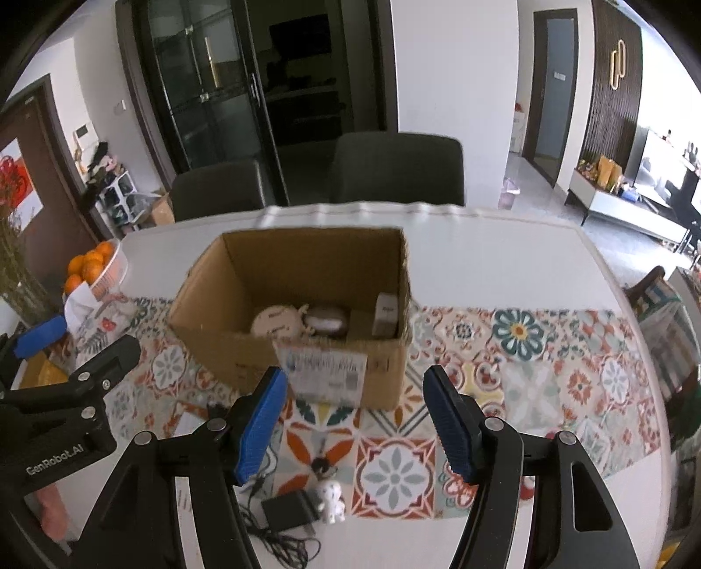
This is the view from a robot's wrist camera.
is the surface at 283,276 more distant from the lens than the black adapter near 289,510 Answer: yes
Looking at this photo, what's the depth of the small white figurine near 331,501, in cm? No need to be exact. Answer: about 22 cm
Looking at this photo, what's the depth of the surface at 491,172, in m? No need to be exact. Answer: about 1.24 m
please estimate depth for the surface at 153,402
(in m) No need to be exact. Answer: about 0.32 m
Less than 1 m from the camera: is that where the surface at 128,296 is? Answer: yes
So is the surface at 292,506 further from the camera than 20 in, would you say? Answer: no
